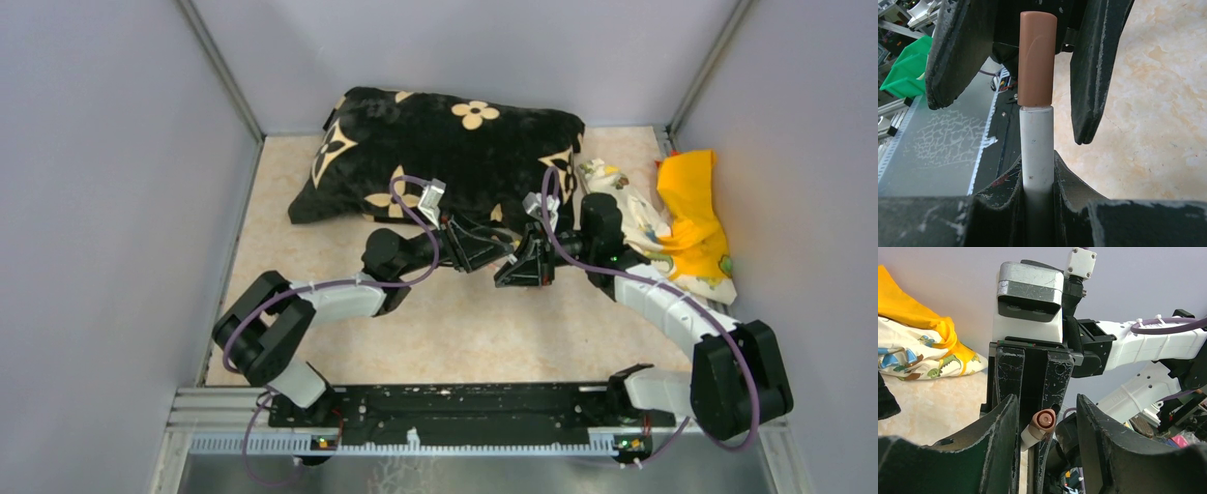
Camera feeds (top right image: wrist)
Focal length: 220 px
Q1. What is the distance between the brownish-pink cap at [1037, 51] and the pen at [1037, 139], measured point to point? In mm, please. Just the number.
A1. 32

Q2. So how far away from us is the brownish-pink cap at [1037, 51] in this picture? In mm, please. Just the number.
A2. 70

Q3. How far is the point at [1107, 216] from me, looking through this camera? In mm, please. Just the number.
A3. 33

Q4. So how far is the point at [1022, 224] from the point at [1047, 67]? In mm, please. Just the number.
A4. 57

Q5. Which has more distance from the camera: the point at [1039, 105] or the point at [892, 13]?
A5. point at [892, 13]

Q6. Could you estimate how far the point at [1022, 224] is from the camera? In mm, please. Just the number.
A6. 82

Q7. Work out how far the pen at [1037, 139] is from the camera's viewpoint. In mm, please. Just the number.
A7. 84

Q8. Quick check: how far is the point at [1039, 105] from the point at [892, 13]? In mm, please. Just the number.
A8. 3559

